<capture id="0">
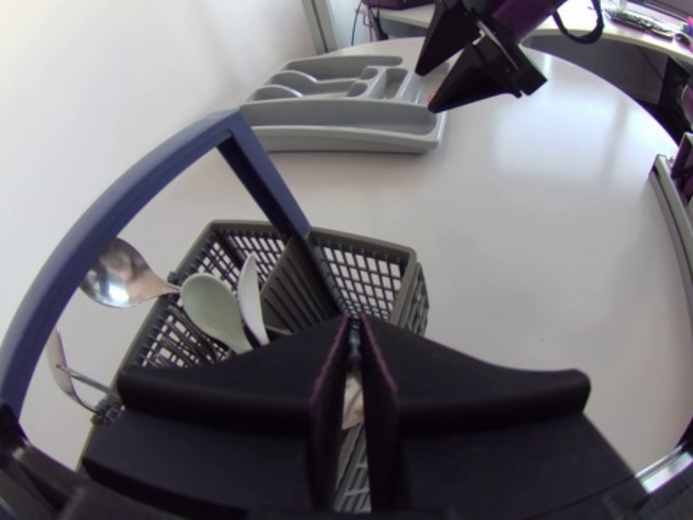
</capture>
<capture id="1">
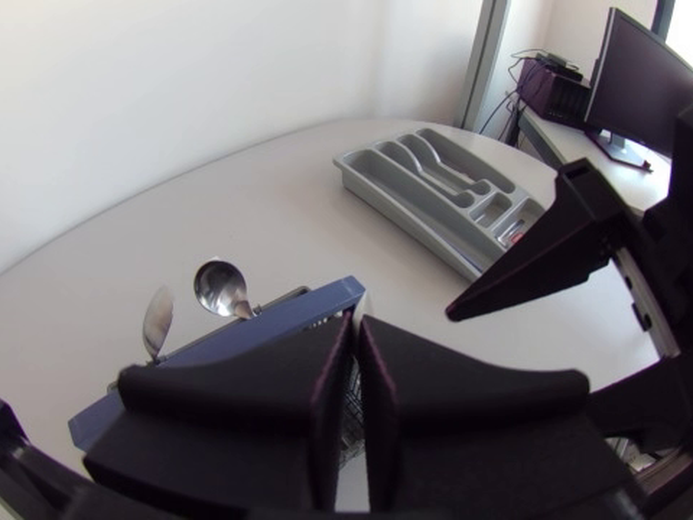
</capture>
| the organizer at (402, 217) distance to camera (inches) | 20 |
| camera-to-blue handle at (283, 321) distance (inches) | 7 |
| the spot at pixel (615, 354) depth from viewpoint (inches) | 15 |
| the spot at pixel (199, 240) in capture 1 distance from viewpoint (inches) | 19 |
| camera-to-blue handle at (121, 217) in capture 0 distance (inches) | 3 |
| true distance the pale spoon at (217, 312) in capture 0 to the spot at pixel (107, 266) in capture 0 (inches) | 3 |
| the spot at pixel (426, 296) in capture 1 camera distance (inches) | 18 |
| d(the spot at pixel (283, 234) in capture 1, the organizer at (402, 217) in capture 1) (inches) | 7 |
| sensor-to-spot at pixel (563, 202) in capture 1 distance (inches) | 5 |
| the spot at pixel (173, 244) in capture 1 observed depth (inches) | 19 |
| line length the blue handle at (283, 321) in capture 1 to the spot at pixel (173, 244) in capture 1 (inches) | 16 |
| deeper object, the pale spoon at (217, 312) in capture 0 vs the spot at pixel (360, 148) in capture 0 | spot at pixel (360, 148) in capture 0 |
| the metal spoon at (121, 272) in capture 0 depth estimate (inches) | 6 |
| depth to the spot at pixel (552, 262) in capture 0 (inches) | 10 |
